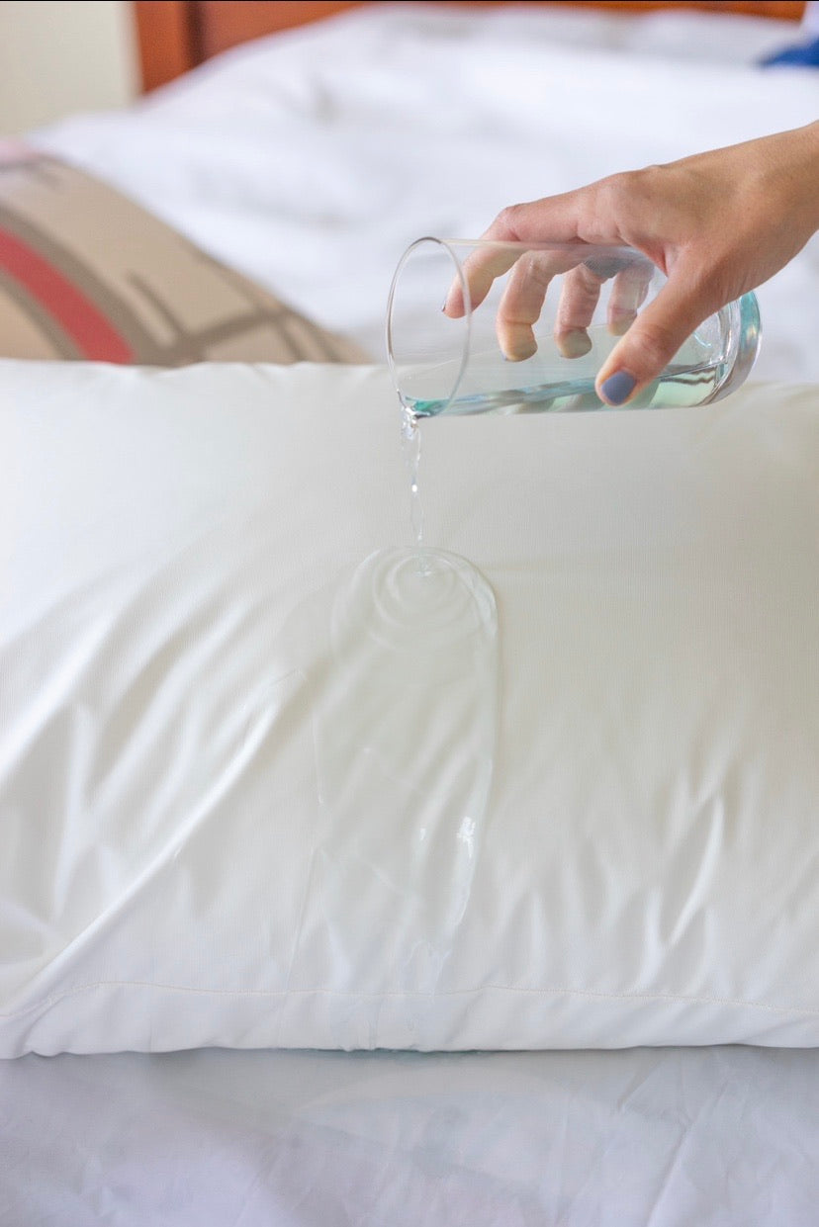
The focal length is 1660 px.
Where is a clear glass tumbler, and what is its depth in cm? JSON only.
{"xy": [542, 330], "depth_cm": 62.6}
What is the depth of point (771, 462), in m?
0.707
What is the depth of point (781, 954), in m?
0.610
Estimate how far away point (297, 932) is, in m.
0.605
